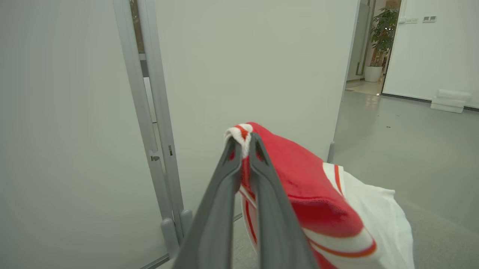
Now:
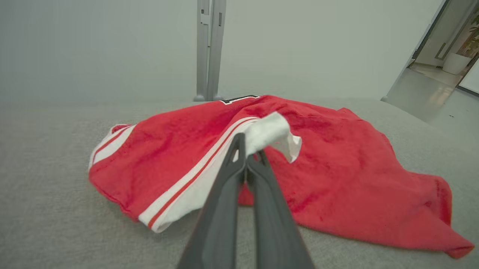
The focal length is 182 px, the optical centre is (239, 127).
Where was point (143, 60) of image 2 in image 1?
[99, 214]
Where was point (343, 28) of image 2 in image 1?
[279, 112]
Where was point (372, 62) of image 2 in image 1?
[312, 123]
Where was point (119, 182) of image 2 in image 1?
out of view
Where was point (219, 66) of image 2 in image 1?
[181, 185]
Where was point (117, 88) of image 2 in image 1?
[76, 249]
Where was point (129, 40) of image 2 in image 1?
[80, 204]
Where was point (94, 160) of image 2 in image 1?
out of view
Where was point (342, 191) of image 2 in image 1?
out of view
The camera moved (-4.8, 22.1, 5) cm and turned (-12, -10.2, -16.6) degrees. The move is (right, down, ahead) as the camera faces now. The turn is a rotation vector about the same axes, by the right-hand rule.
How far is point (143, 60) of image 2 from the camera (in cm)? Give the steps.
In image 1: (99, 214)
Lens distortion: too large to triangulate
Depth by eye: about 52.9 cm
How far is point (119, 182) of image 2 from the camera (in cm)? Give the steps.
In image 1: out of view, so can't triangulate
Depth by eye: about 14.3 cm
